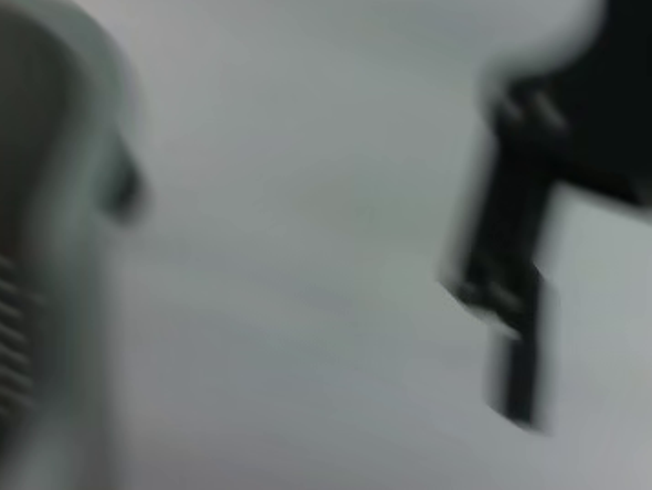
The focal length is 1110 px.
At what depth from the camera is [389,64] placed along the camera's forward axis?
1.859 feet

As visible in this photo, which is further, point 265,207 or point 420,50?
point 420,50

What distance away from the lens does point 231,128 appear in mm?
523

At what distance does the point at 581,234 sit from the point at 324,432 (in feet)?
0.521

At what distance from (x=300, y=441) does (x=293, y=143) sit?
16.3cm

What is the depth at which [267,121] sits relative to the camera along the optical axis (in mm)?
529

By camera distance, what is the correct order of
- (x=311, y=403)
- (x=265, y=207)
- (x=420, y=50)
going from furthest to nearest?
(x=420, y=50), (x=265, y=207), (x=311, y=403)

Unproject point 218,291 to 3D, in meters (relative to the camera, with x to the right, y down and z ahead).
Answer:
(-0.044, 0.019, 0.455)

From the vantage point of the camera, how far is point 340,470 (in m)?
0.403

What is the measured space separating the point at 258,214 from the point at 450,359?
10.8cm

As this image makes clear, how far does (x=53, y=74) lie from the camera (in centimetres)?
26.2

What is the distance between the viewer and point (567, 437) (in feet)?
1.380

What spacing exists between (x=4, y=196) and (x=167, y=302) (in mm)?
153

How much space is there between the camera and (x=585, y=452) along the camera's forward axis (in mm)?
417

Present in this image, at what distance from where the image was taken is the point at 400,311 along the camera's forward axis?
45.6 cm

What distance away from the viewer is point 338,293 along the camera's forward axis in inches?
18.12

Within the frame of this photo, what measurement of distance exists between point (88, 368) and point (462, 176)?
0.313m

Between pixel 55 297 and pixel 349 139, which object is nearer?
pixel 55 297

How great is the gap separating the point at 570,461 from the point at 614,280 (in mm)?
98

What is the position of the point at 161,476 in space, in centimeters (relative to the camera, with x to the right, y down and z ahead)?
(-5.8, 8.1, 39.6)

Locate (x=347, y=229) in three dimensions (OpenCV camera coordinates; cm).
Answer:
(1.0, -0.7, 48.5)

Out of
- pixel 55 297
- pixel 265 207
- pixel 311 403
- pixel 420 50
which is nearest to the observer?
pixel 55 297
